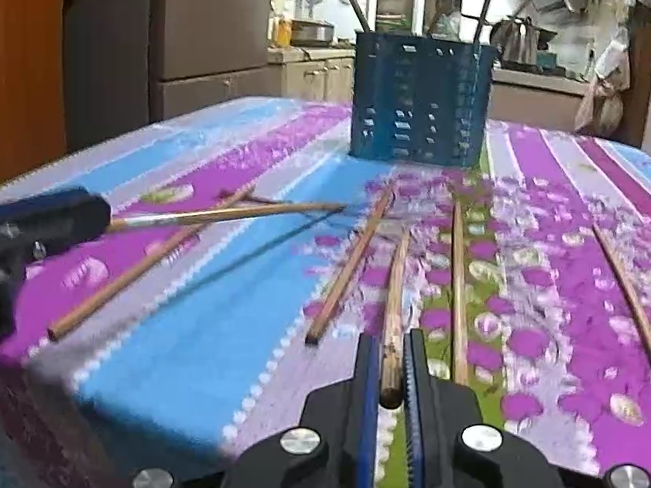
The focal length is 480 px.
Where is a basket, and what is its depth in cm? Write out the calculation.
Location: (424, 101)
Opposite edges: (353, 93), (488, 105)
Size in pixels = sqrt((488 - 353)^2 + (105 - 93)^2) = 136 px
Physical size ≈ 14.5 cm
Distance from the camera = focal length * physical size / size in pixels = 480 * 14.5 / 136 = 51.2 cm
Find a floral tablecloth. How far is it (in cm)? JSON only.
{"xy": [203, 342], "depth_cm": 20.7}
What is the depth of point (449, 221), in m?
0.370
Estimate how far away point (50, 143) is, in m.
0.887
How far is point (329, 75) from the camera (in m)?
2.548
